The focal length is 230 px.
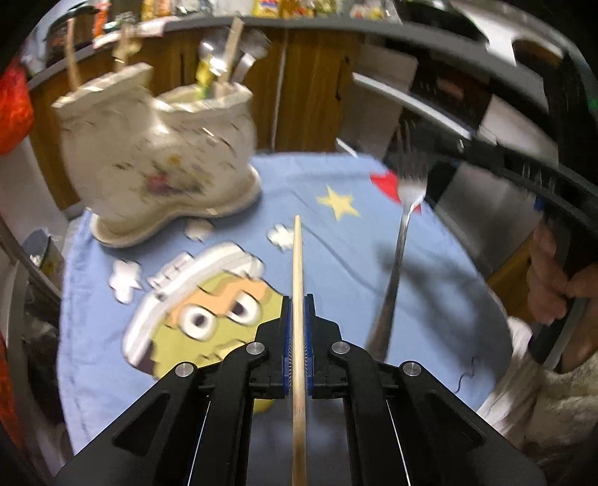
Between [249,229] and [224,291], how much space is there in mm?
70

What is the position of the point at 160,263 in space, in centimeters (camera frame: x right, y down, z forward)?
(-12.5, 1.4, 17.9)

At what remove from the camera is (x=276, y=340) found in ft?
0.259

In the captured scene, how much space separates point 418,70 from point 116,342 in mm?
662

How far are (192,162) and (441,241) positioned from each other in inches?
11.14

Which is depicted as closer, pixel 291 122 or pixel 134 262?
pixel 134 262

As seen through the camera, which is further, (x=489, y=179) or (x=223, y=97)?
(x=489, y=179)

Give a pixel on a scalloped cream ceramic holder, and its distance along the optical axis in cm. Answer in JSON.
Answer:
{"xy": [161, 165], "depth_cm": 14.5}

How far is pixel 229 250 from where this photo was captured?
0.661 feet

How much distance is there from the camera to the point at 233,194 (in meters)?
0.205

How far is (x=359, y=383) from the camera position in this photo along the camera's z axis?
0.057 m

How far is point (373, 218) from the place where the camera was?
0.847 feet

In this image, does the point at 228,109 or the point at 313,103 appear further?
the point at 313,103

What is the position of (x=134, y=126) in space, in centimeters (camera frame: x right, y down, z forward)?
(-11.4, -8.3, 11.3)

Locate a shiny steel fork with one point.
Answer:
(398, 258)

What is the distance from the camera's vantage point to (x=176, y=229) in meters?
0.202

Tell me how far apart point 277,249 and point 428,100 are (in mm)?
471

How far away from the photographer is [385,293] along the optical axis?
0.195 meters

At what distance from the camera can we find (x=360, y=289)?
0.195 metres
